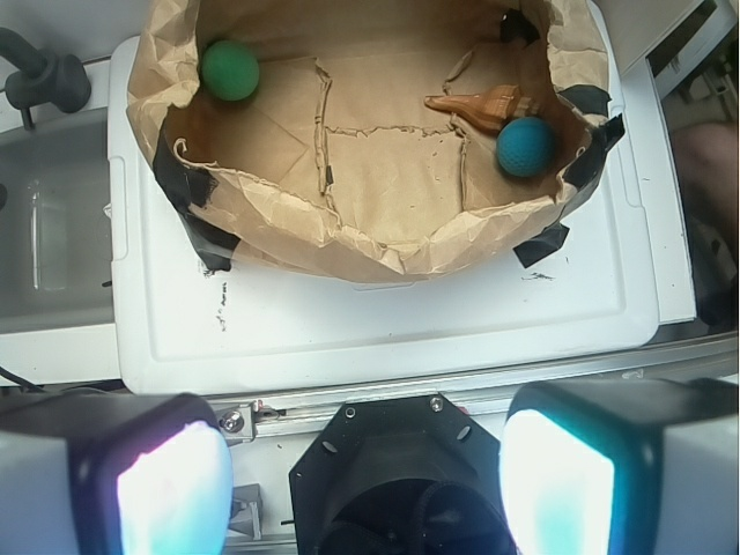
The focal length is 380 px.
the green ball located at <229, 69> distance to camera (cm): 26.1
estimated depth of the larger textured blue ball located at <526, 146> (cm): 25.3
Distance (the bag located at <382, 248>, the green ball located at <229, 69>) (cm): 19.9
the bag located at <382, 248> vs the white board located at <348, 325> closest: bag
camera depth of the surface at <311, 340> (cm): 27.8
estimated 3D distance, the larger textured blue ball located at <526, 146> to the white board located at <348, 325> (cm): 17.4
